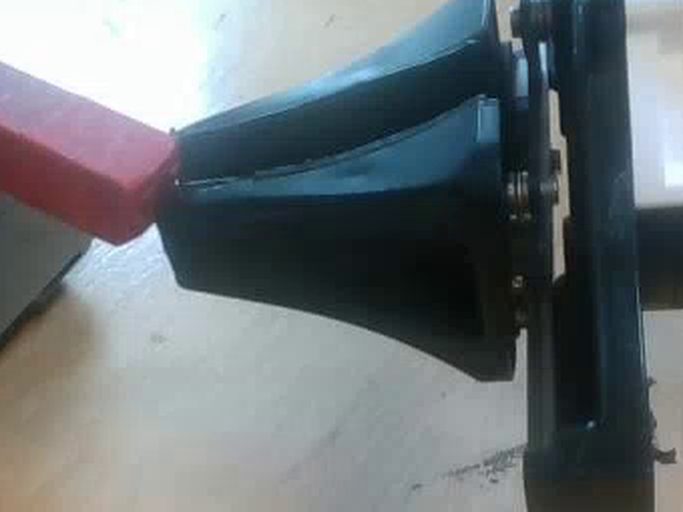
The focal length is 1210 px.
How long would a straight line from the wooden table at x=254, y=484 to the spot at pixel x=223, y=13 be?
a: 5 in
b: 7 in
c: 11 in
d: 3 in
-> c
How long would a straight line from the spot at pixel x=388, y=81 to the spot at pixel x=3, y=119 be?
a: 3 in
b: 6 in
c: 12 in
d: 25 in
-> a
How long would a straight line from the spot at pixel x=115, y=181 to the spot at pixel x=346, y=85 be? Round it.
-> 2 in
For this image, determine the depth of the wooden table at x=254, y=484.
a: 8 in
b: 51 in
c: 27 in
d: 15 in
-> d
